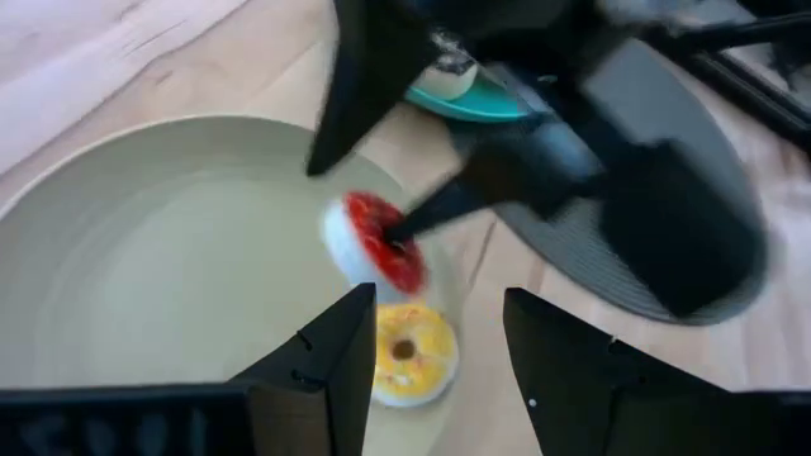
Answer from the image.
Query: Would the beige plate @ [167, 271] be left of centre in a horizontally flipped copy of this image?
Result: no
Query: With 12 o'clock as straight ahead, which is closer to the direction of the beige plate @ [167, 271] for a viewer in front of the camera looking back at it: 3 o'clock or 9 o'clock?
Result: 3 o'clock
